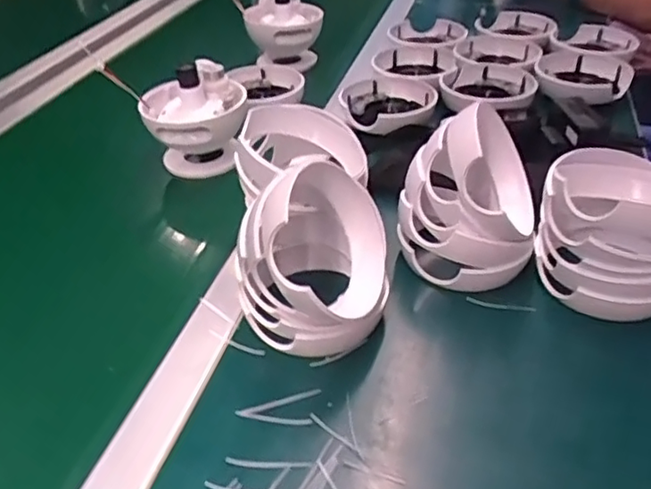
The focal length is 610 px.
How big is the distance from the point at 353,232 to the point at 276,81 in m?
0.427

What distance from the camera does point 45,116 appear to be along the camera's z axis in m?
0.718

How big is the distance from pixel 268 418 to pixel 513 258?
9.10 inches

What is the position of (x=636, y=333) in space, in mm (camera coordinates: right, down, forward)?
(243, 70, 481)

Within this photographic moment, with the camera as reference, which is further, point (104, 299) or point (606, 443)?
point (104, 299)

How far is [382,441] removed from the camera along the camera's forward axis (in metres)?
0.403

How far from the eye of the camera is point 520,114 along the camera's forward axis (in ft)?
2.409

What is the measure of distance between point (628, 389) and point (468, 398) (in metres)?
0.116

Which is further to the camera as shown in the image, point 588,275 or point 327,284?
point 327,284

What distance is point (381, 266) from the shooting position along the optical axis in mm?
473

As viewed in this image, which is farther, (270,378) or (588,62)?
(588,62)

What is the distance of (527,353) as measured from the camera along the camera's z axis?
45.6 centimetres

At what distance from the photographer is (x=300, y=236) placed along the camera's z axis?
1.732ft

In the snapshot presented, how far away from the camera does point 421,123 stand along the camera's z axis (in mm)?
714

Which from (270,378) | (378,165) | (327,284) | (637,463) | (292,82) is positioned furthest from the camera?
(292,82)

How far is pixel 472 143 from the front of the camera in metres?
0.456

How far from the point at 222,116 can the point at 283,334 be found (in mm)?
283

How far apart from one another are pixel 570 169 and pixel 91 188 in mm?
576

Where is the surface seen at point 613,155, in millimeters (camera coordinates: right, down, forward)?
(241, -74, 513)

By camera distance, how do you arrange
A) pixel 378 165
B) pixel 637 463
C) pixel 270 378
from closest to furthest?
1. pixel 637 463
2. pixel 270 378
3. pixel 378 165

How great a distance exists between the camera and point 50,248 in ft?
2.671

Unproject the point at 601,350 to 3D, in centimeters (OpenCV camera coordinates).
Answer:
(20.9, 8.0, 46.5)

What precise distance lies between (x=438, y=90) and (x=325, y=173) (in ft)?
1.148
